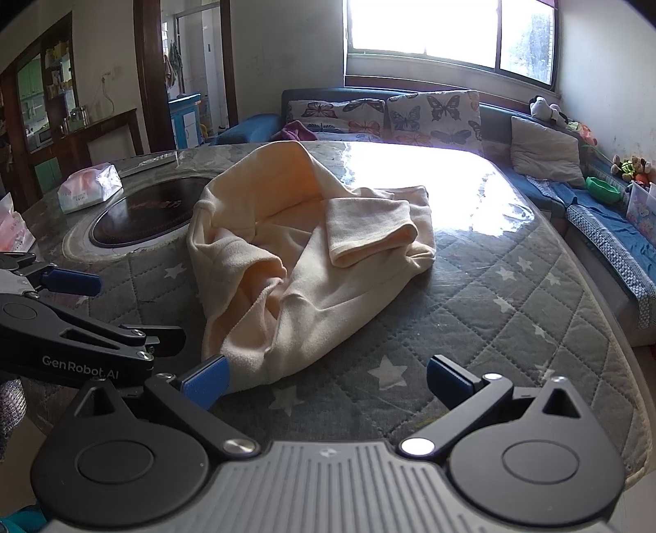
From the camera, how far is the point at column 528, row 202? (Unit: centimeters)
In camera coordinates, the point at column 528, row 202 has a depth of 41 cm.
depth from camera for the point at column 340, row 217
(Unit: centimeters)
In this image, the depth of the point at column 340, row 217 is roughly 29 cm.
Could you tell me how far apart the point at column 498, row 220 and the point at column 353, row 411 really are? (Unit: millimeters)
From the point at column 498, row 220 to the point at column 353, row 411 it is 324 mm.
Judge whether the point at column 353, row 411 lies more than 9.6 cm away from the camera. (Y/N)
Y
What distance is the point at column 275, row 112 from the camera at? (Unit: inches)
The point at column 275, row 112 is at a depth of 73 in.
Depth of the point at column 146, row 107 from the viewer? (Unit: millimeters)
Looking through the camera, the point at column 146, row 107 is about 1852 mm away.
